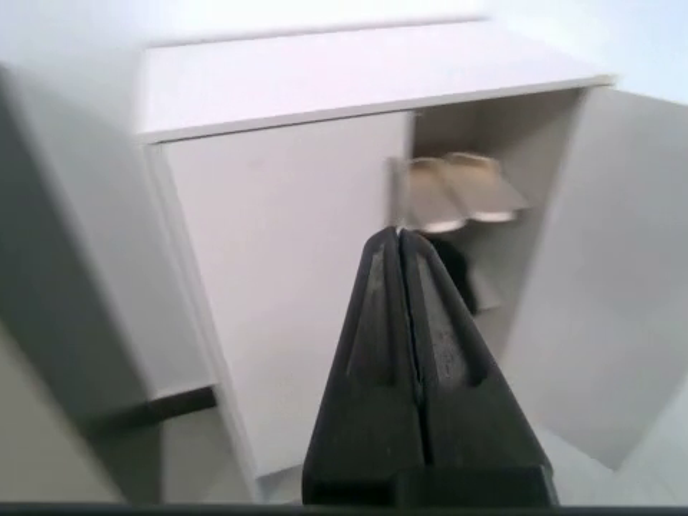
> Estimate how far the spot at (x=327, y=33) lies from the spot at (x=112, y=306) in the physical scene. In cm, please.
The distance is about 61.8 cm.
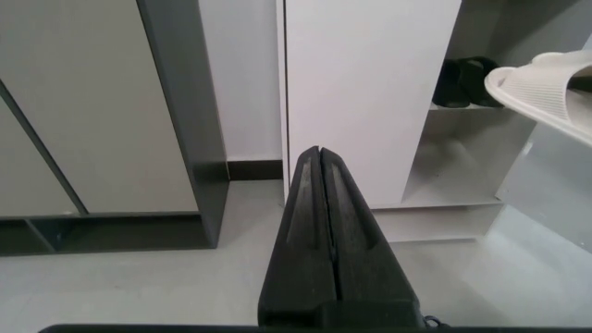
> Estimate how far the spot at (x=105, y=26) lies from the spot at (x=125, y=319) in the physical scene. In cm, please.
The distance is about 54.9 cm.
